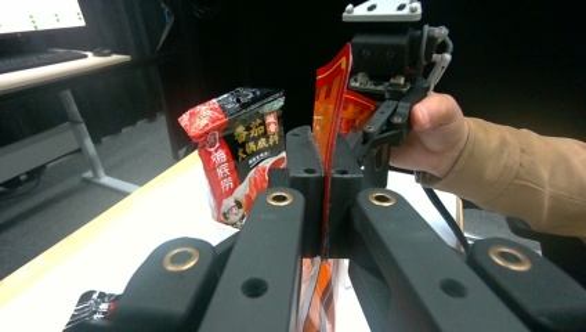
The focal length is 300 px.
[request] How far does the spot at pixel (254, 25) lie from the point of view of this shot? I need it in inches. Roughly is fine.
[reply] 50 in
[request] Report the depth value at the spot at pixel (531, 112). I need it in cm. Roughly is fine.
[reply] 86 cm
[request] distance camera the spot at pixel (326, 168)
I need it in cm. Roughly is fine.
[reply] 9 cm
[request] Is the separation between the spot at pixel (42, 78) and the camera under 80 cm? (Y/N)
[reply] N
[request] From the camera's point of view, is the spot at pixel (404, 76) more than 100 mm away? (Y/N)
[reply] Y
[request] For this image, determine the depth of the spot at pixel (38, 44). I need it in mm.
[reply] 1465 mm
